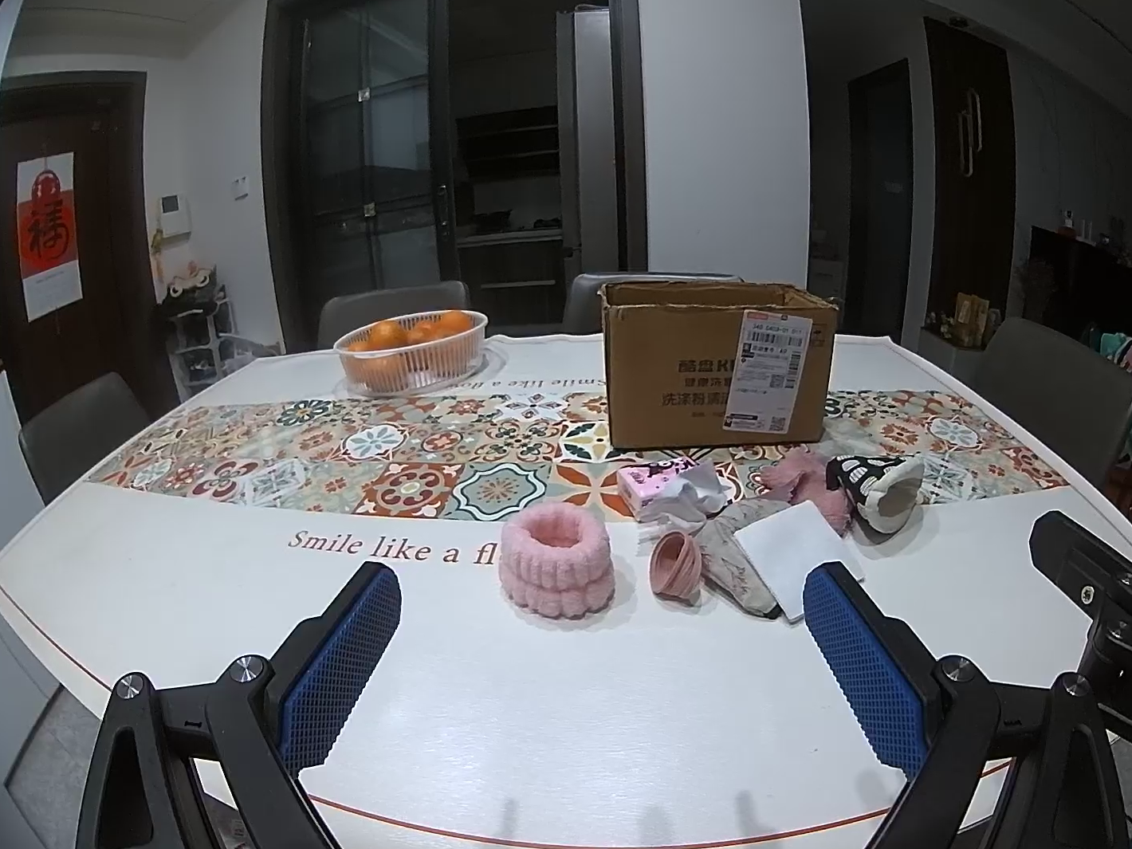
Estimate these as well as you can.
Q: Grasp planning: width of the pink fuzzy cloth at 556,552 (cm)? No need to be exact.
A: 7 cm
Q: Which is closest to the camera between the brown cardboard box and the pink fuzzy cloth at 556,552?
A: the pink fuzzy cloth
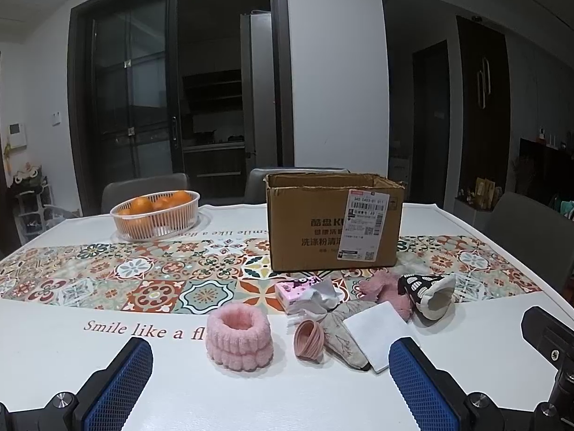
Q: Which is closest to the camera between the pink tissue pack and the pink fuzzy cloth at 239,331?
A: the pink fuzzy cloth
